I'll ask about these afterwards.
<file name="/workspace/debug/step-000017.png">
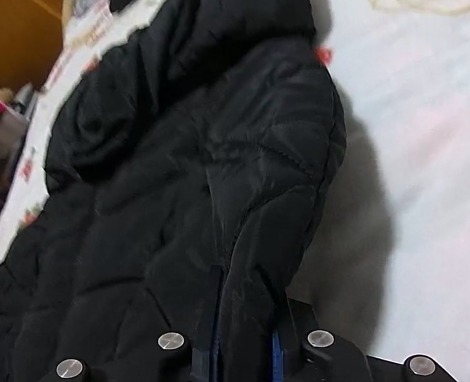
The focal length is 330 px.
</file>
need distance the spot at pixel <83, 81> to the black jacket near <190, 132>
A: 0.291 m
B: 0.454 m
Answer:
A
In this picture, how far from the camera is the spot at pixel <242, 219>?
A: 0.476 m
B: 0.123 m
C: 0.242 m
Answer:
B
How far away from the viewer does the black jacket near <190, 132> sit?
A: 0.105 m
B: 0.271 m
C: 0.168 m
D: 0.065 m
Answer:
B
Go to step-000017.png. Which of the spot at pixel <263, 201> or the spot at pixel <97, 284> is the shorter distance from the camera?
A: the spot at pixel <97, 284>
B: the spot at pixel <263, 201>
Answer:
B
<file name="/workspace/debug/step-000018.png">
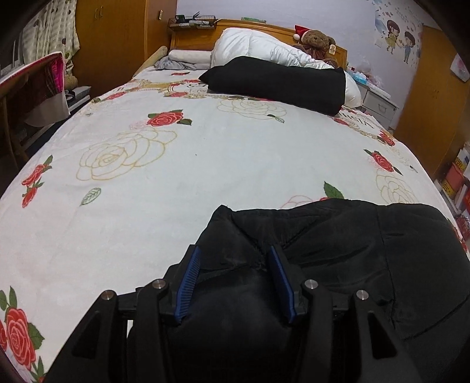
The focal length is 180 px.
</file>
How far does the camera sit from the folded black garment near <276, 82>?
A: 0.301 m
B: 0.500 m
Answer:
B
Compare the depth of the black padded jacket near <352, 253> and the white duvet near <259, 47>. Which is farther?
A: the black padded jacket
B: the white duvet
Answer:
B
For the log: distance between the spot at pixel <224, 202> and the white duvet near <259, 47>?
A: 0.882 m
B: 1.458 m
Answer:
A
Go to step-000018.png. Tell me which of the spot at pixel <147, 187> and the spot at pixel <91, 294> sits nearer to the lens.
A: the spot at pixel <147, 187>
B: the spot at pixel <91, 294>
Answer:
B
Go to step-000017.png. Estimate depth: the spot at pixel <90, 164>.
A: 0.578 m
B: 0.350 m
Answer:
B
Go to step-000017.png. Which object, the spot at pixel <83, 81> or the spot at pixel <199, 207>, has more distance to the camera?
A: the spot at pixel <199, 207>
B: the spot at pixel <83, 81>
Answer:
B
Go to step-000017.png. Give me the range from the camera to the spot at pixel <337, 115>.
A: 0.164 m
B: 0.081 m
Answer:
A
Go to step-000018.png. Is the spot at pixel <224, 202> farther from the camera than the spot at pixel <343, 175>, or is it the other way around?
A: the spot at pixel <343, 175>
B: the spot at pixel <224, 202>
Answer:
A
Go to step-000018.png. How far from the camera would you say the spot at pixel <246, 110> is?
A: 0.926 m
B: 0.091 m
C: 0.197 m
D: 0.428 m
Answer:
D
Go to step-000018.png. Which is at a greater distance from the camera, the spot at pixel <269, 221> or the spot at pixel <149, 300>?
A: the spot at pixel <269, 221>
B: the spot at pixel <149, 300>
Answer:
A
